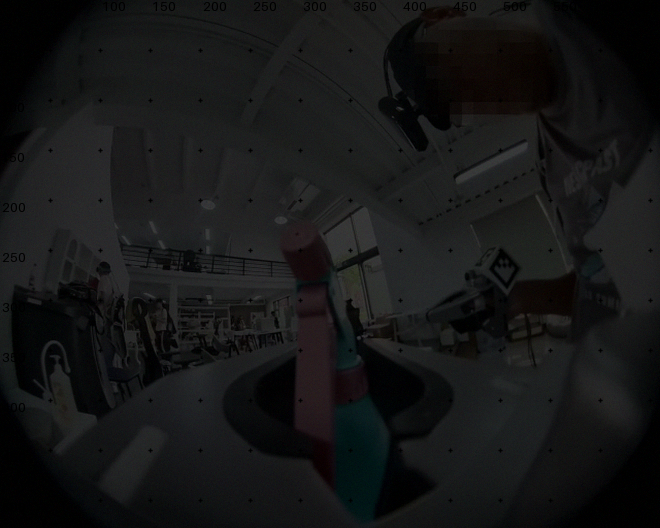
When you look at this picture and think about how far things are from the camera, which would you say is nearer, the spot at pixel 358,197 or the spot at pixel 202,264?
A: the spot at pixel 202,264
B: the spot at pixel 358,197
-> B
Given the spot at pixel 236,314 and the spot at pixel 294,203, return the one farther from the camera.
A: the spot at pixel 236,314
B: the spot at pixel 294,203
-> A
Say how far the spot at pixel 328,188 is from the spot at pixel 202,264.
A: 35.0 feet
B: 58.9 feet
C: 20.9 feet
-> C
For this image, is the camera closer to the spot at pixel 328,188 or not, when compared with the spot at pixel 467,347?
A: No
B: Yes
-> B
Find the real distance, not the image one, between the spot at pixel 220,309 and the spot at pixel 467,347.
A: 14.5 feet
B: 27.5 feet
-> B
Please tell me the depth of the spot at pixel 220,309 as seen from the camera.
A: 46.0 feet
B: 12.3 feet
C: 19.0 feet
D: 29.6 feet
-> C
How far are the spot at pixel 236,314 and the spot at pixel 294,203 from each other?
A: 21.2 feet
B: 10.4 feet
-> A
